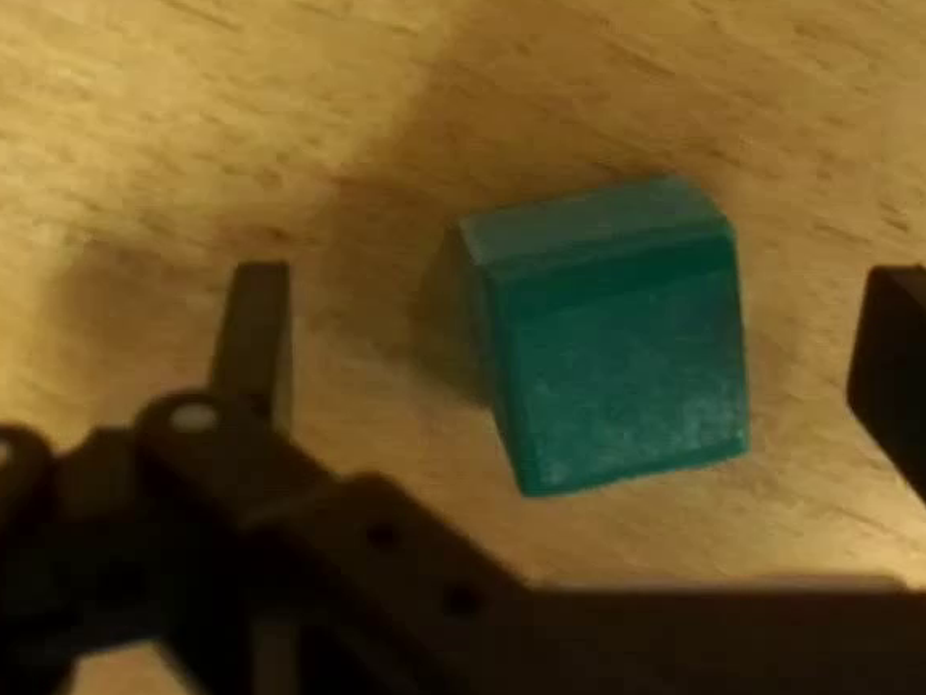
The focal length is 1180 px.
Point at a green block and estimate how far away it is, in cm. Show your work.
Location: (624, 356)
Edges: (586, 191), (643, 475)
Size in pixels = √((643 - 586)² + (475 - 191)²) = 290 px
True size ≈ 4.0 cm
Depth = focal length × true size / size in pixels = 1180 × 4.0 / 290 = 16.3 cm
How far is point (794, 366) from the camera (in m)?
0.183
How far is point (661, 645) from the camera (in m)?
0.088
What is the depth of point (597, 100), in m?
0.166
